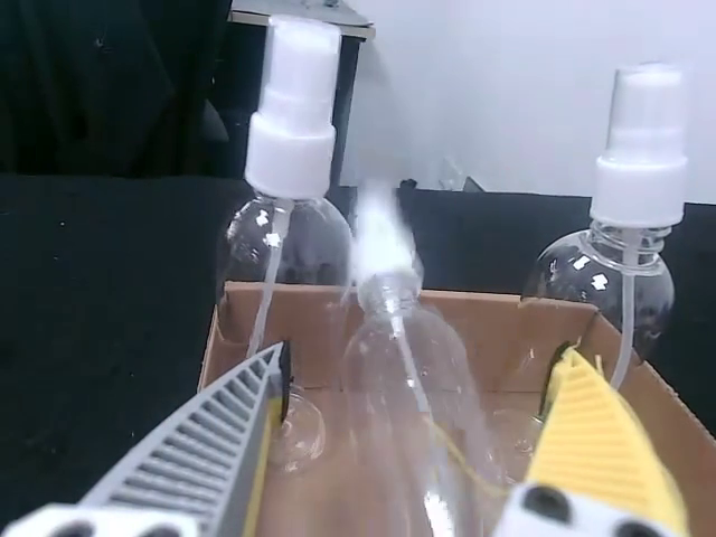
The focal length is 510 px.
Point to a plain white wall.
x=503, y=102

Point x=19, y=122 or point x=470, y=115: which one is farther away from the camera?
point x=470, y=115

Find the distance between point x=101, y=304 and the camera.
253mm

